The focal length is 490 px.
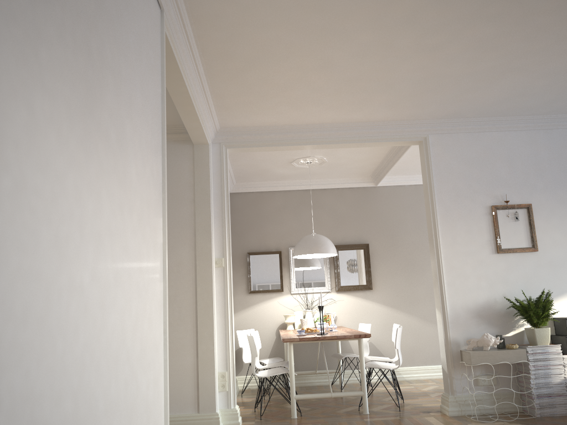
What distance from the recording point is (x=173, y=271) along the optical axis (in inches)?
177

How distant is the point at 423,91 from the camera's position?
13.7 ft

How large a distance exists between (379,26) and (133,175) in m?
2.00

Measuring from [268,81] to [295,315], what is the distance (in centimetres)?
360

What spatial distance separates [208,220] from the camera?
456 centimetres

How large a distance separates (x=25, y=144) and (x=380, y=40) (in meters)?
2.75

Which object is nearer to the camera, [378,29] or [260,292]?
[378,29]

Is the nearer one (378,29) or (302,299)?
(378,29)

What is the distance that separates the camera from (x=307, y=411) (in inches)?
194

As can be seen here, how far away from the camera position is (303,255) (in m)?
6.07

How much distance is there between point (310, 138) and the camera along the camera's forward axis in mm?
4860

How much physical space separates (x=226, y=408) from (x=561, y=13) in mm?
3984

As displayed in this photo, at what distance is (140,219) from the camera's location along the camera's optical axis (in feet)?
6.73

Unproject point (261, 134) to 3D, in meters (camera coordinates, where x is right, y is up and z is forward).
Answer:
(-0.22, 0.85, 4.83)

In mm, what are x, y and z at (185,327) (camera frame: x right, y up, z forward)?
(-876, -965, 4401)

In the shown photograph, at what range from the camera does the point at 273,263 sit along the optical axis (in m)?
6.77

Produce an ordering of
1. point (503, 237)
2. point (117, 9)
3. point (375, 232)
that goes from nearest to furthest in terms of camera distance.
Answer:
point (117, 9)
point (503, 237)
point (375, 232)

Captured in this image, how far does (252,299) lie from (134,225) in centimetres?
486

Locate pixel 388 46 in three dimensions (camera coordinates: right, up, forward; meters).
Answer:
(0.73, 1.21, 3.41)

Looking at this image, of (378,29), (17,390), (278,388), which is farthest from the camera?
(278,388)

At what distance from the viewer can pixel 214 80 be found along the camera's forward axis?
3.78 metres

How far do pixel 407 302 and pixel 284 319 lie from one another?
66.6 inches

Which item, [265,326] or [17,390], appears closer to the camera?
[17,390]
